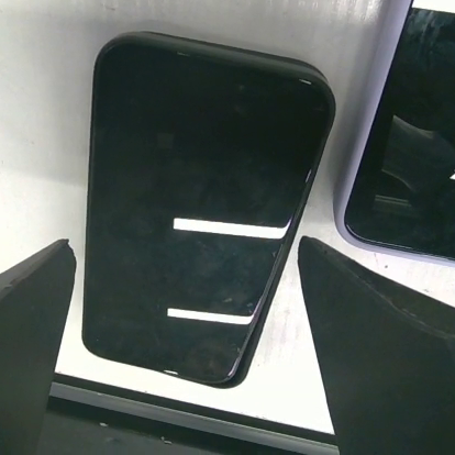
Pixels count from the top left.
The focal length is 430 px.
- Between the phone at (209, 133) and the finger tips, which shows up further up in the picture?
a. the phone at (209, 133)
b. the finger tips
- a
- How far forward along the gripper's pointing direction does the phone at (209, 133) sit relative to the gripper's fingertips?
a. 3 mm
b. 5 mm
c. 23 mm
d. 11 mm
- c
